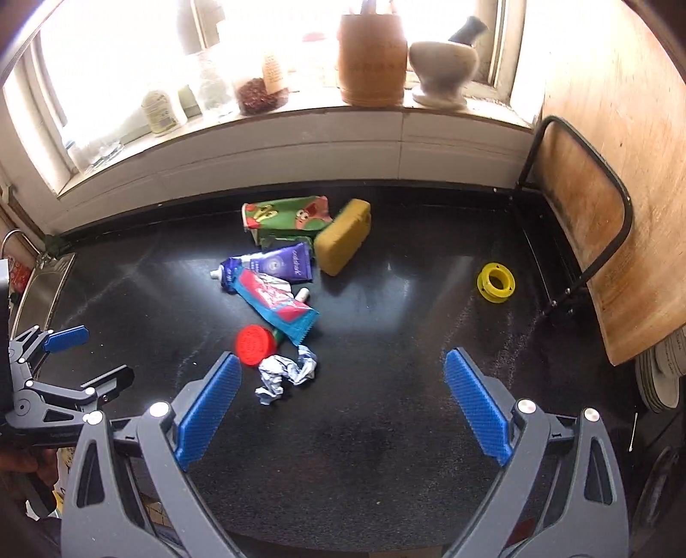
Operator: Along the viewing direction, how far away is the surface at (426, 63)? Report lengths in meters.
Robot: 0.239m
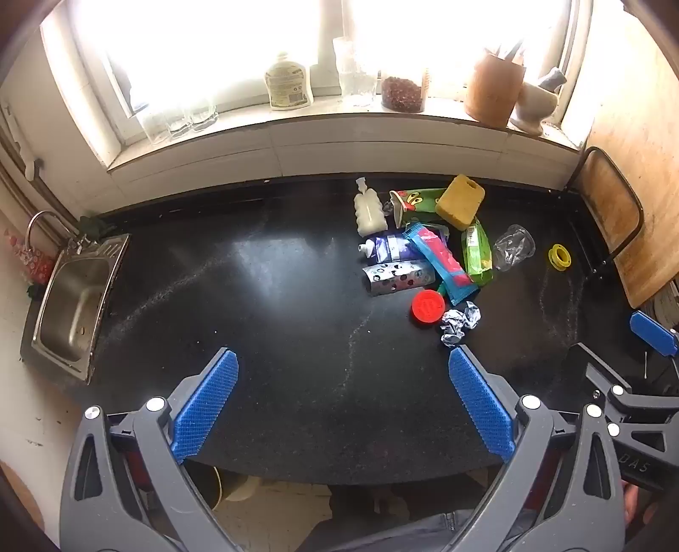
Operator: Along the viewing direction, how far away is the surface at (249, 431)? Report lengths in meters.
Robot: 0.304m
